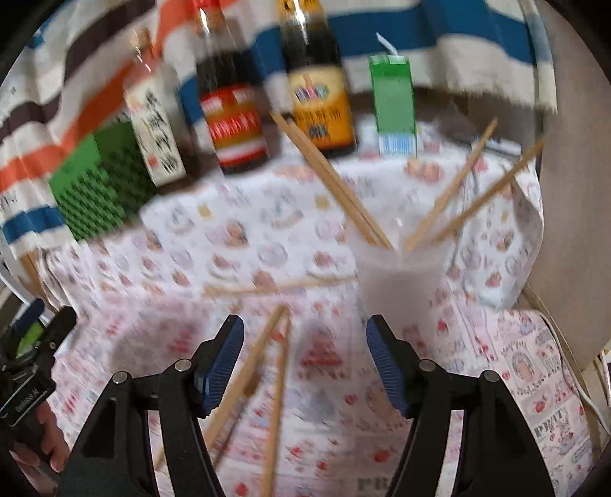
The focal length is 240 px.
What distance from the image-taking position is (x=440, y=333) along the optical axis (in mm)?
202

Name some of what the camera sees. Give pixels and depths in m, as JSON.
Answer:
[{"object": "translucent cup", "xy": [396, 279], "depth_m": 0.177}]

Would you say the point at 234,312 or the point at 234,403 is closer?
the point at 234,403

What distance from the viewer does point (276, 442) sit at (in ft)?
0.48

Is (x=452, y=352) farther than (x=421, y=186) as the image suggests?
No

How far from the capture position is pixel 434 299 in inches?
9.33

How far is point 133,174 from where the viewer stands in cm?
23.5

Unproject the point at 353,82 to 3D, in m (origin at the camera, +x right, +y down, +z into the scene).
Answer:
(0.057, -0.211, 0.221)

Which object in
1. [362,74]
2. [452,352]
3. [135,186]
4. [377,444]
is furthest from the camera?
[135,186]

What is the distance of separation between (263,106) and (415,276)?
10.47 inches

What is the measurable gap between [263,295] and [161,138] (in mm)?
244

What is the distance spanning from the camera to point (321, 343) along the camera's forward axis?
228 millimetres

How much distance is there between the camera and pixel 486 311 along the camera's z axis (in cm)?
19.4

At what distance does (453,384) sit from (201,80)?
1.058 feet

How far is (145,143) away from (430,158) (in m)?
0.34

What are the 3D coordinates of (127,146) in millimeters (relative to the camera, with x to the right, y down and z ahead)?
(-237, -147, 217)

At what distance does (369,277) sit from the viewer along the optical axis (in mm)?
196

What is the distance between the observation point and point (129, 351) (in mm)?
243
